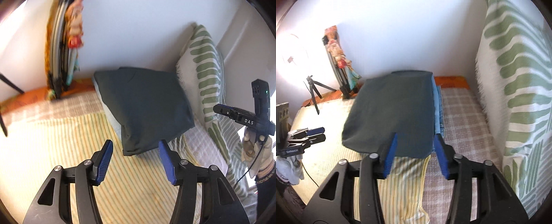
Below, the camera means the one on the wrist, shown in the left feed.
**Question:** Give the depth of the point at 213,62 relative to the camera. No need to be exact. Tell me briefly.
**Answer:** Around 37 centimeters.

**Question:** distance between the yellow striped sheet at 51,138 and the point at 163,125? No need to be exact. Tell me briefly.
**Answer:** Looks like 26 centimeters.

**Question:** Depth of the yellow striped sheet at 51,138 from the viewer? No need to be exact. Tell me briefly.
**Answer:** Close to 17 centimeters.

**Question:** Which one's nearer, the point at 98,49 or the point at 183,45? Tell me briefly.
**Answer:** the point at 98,49

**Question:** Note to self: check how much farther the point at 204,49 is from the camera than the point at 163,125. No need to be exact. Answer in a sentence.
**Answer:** The point at 204,49 is farther by 13 centimeters.

